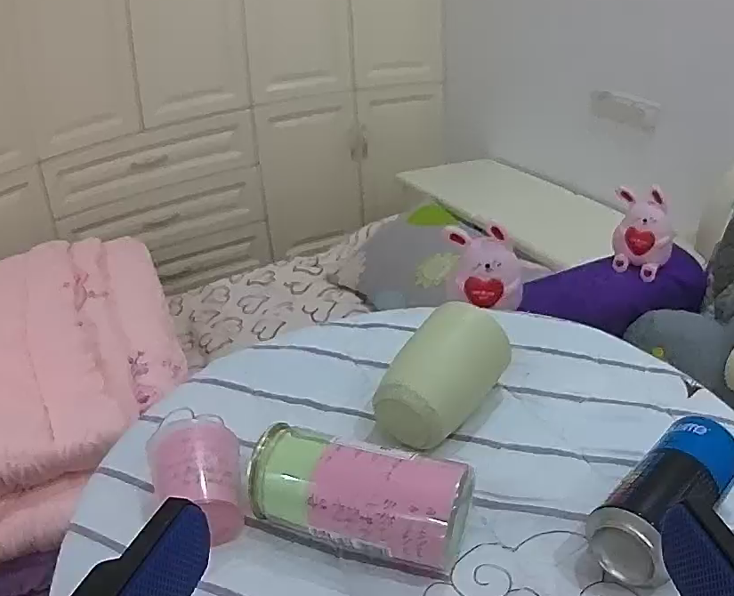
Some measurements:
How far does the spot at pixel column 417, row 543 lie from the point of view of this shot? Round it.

about 29 centimeters

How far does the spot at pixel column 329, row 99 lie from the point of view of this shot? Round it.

about 198 centimeters

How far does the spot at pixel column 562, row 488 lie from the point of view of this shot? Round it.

about 35 centimeters

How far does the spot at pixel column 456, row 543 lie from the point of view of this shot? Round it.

about 30 centimeters

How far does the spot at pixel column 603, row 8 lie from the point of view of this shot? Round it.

about 128 centimeters

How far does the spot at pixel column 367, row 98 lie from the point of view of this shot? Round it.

about 204 centimeters

